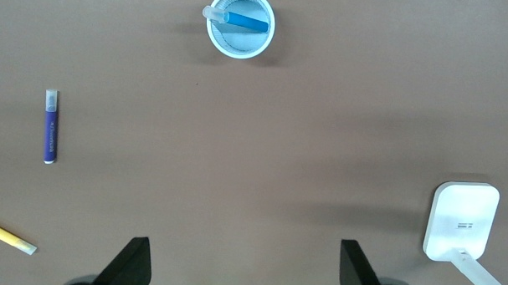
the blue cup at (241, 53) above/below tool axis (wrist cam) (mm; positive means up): +136
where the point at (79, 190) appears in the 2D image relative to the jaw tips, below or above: above
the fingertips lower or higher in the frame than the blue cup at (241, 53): lower
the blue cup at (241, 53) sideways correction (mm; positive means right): -28
